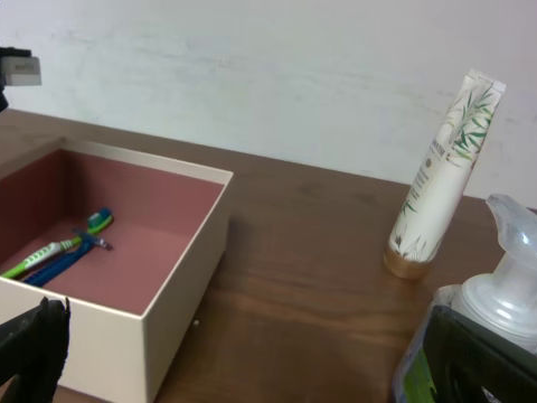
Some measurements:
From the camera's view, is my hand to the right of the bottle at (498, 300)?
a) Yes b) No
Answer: b
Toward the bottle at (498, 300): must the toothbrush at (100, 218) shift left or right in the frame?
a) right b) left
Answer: a
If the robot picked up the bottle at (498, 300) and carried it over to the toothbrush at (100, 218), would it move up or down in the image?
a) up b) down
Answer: a
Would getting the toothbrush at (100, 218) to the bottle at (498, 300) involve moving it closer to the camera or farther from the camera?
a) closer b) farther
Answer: a
